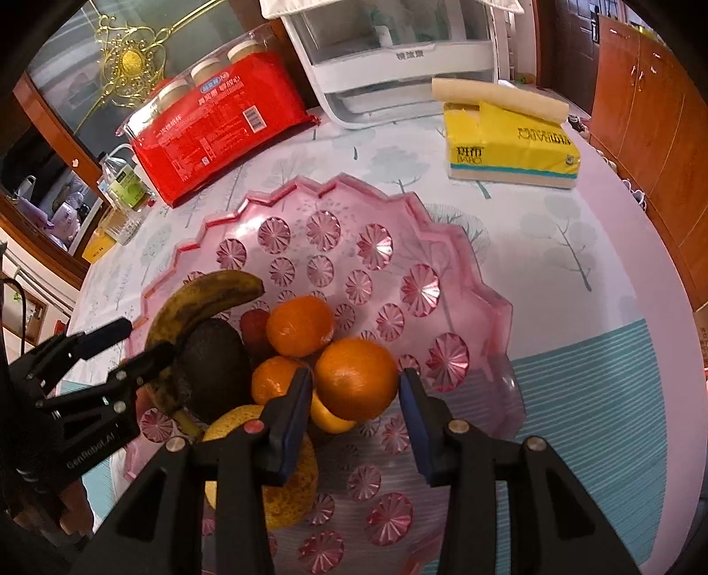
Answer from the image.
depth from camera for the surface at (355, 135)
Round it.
It's about 0.32 m away.
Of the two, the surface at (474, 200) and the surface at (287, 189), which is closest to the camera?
Pretty sure it's the surface at (287, 189).
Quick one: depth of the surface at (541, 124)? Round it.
Close to 0.17 m.
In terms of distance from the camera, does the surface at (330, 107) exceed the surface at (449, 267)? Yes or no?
Yes.
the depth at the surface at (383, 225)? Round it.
Its depth is about 0.16 m.
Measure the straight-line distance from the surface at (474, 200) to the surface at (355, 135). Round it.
Best guess: 0.20 m.
